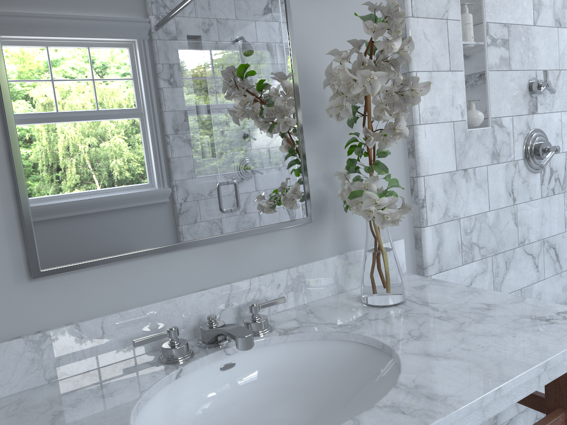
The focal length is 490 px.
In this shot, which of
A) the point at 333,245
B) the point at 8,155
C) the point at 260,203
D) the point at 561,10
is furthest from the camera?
the point at 561,10

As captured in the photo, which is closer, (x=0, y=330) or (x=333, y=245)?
(x=0, y=330)

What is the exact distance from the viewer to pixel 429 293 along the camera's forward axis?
133cm

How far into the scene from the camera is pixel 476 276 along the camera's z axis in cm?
391

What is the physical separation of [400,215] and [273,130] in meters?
0.40

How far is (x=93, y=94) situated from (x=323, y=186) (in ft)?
2.14

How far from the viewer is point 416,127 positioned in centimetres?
153

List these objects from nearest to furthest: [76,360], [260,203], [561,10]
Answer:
[76,360]
[260,203]
[561,10]

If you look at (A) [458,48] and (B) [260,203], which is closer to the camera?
(B) [260,203]

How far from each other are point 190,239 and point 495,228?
341 centimetres

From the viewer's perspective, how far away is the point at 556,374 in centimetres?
92

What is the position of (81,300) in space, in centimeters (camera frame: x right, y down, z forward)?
(-44, 19, 106)

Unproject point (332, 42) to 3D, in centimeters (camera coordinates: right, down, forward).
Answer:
(14, -48, 139)

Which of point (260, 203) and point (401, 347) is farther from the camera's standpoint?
point (260, 203)

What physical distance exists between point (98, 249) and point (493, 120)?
398cm

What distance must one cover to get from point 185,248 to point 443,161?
11.9 feet

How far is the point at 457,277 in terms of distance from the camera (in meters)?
3.98

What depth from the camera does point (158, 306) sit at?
3.72 ft

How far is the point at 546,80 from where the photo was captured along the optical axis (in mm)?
4115

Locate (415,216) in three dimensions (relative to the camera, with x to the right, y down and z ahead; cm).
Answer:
(42, 1, 158)

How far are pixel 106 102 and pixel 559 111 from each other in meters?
4.12

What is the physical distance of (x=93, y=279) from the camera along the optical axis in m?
1.07

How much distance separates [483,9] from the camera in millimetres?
4481
